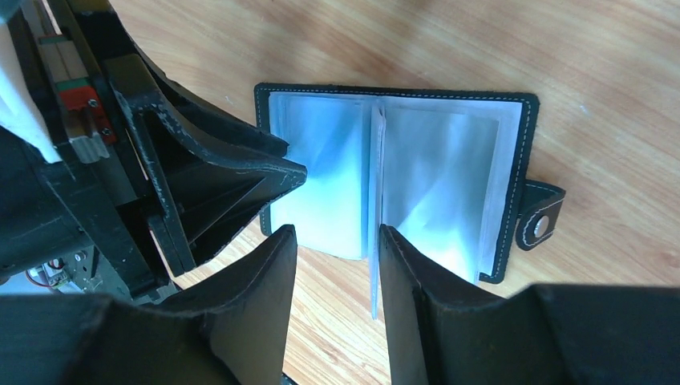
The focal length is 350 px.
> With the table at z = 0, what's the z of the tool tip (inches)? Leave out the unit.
2.7
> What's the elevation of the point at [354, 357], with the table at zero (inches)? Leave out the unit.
0.0
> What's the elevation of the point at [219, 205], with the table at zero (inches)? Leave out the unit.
3.0
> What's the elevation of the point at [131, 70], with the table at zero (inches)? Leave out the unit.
4.6
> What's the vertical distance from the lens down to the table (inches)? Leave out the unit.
7.3
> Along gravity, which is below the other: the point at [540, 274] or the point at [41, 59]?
point at [540, 274]
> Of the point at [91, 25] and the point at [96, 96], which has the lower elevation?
point at [91, 25]
